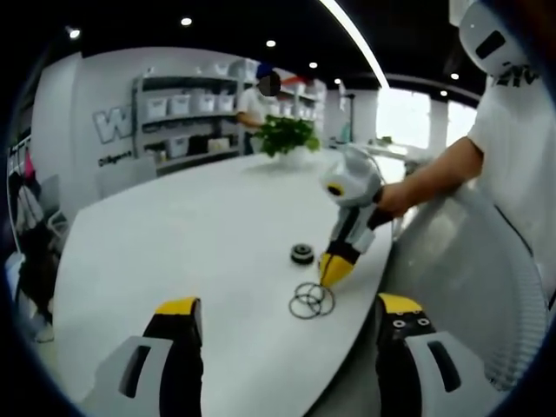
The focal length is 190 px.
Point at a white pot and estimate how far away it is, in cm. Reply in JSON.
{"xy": [296, 158], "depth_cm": 95.5}
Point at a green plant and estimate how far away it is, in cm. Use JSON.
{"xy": [282, 134], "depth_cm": 86.7}
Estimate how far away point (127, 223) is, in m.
0.43
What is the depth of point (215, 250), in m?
0.35
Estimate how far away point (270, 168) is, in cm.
99.4
